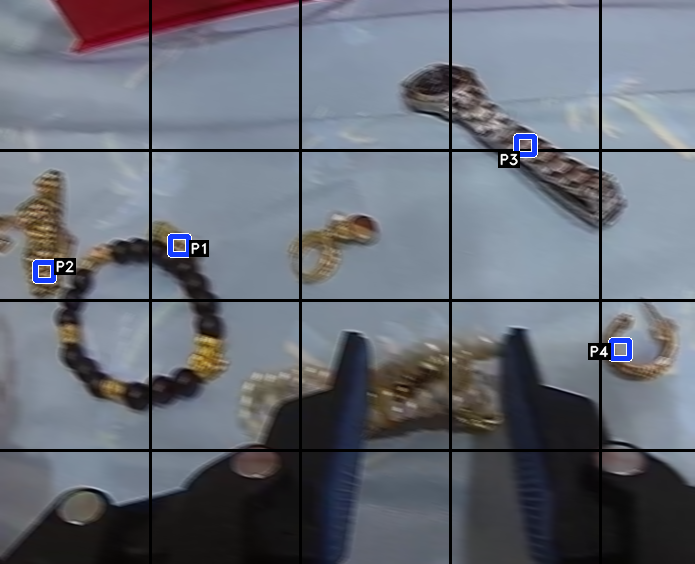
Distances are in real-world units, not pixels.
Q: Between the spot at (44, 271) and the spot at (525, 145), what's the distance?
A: Just about 6.9 inches.
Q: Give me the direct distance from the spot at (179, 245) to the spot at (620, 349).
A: Around 5.3 inches, point to point.
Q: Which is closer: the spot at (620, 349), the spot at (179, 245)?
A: The spot at (620, 349), I think.
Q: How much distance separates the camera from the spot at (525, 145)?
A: Estimated at 6.6 inches.
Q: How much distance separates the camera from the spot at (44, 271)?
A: I'd say 7.8 inches.
